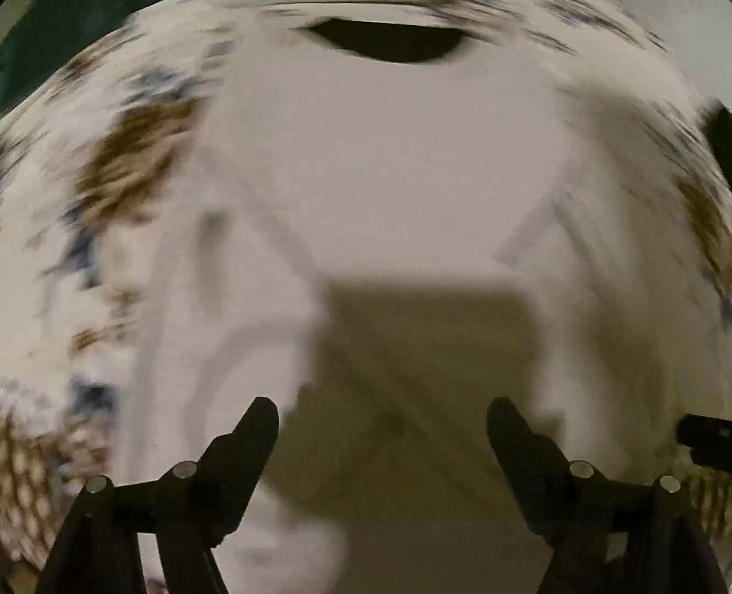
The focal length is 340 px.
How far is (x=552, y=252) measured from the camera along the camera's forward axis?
0.727 ft

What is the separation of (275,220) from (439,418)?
0.164m

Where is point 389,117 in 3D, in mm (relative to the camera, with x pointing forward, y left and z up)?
(248, -18, 146)

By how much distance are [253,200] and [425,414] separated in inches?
7.10

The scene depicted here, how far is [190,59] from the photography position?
28.3 centimetres

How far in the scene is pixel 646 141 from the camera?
0.860 ft

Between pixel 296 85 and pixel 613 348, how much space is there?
0.348m

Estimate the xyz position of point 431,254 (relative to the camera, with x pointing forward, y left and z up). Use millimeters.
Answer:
(215, -43, 28)

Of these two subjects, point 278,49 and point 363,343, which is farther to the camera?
point 278,49

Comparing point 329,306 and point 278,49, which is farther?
point 278,49

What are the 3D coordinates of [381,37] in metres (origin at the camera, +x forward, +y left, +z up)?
(0.289, -0.014, 0.285)

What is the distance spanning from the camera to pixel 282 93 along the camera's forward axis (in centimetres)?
25.8

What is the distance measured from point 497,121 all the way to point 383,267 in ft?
0.585

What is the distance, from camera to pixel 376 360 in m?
0.198

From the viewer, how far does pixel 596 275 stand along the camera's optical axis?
220 millimetres

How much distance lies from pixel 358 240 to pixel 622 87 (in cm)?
43.5

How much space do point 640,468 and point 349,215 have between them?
12.22 inches

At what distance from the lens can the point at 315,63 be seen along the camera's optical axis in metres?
0.273

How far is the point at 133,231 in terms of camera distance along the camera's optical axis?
211 mm

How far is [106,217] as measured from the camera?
8.48 inches
